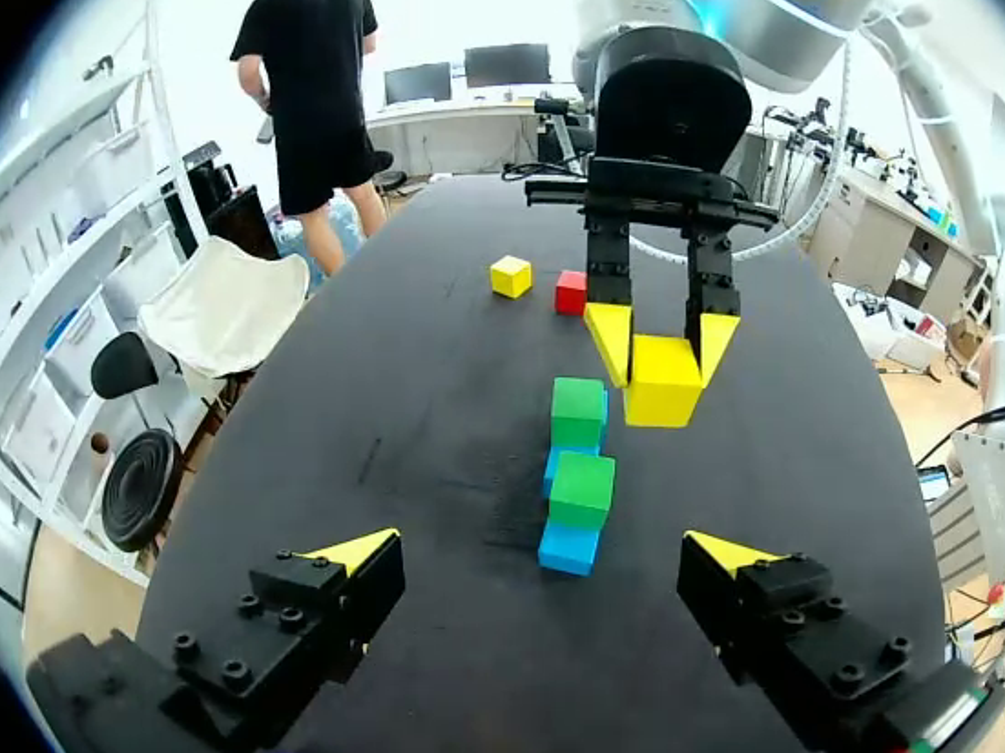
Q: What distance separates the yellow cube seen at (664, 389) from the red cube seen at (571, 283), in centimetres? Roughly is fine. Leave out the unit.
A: 22
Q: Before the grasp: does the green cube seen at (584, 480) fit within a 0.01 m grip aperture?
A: No.
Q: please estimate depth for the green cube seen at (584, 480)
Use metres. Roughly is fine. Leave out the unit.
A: 0.19
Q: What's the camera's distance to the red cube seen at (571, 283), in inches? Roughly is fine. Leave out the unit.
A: 14
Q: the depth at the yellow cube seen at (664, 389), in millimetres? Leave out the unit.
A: 161
